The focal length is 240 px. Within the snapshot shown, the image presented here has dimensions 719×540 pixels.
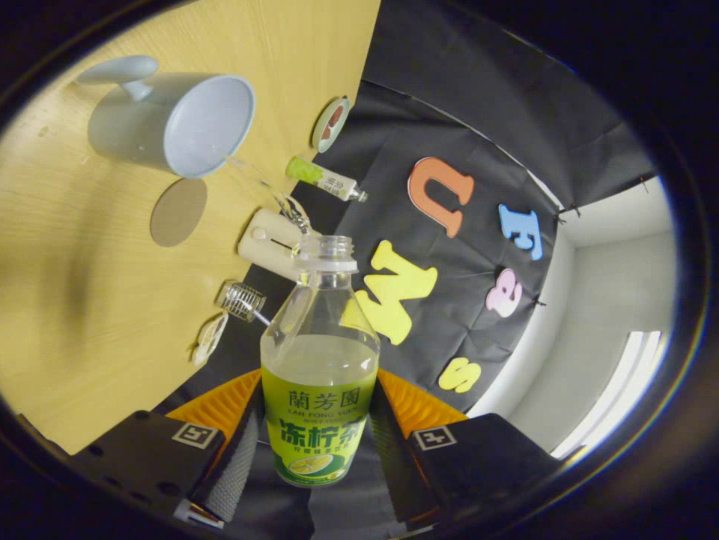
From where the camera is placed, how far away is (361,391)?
103 millimetres

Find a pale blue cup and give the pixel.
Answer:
[177, 124]

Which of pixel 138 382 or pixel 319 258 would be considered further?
pixel 138 382

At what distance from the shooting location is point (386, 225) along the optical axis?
0.845m

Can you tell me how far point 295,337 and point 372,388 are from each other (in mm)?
52

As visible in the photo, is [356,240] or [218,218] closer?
[218,218]

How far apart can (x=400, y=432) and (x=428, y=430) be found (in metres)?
0.012

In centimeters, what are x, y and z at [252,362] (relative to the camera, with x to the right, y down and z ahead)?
(-37.7, 38.9, 75.5)

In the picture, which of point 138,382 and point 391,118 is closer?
point 138,382

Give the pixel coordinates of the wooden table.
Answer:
(61, 301)

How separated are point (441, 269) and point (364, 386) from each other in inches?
35.13

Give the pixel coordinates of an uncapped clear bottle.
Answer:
(320,375)

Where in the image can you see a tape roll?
(330, 124)

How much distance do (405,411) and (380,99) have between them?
3.723 feet

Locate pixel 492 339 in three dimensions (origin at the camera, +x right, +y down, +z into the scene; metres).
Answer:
(0.710, 0.399, 1.071)

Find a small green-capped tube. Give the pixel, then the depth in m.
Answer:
(323, 178), 0.532 m

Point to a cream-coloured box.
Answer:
(268, 241)

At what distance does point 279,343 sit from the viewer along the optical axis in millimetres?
103

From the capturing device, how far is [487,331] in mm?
1051

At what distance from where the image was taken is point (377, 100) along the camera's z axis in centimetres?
77.0

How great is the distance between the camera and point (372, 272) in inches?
33.59

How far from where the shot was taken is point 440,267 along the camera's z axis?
0.930 metres

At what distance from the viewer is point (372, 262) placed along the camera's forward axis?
2.781 feet
